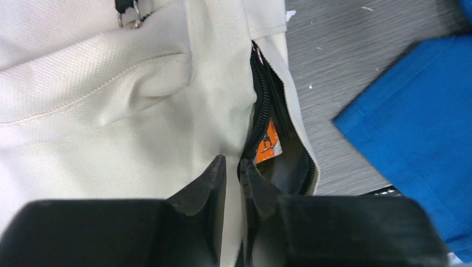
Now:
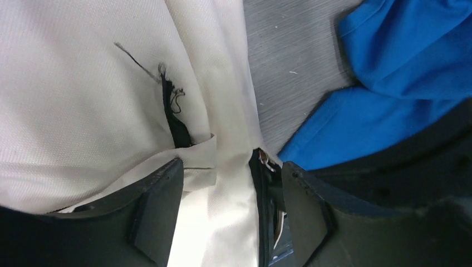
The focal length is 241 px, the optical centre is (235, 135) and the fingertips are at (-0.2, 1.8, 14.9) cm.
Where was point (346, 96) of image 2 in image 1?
[445, 46]
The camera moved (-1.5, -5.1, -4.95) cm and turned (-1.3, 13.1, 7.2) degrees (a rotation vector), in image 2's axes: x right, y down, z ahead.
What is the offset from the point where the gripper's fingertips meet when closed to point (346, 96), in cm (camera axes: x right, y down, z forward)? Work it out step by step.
In image 1: (445, 46)
Lens distortion: small
With the camera's turn undone = (445, 46) rotated by (1.3, -13.1, -7.2) degrees = (354, 34)
Disparity in y = 34 - 96 = -62 px
Pixels from centre = 34 - 135 = -101 px
Depth = (focal length * move down - pixels from centre * move ahead) / disparity = (241 * (-5.1) - (-101) * (-4.95)) / (-62) = (-1229.1 - 499.95) / (-62) = -1729.05 / (-62) = 27.9 cm
Right of the camera = (x - centre x) * depth / focal length = (346 - 235) * 27.9 / 241 = 12.9 cm
Down from the camera = (y - centre y) * depth / focal length = (96 - 135) * 27.9 / 241 = -4.5 cm
Offset = (right, down, depth) - fingertips = (12.9, -4.5, 27.9) - (-0.2, 1.8, 14.9) = (13.1, -6.3, 13.0) cm
Is that point where the fingertips would close? no
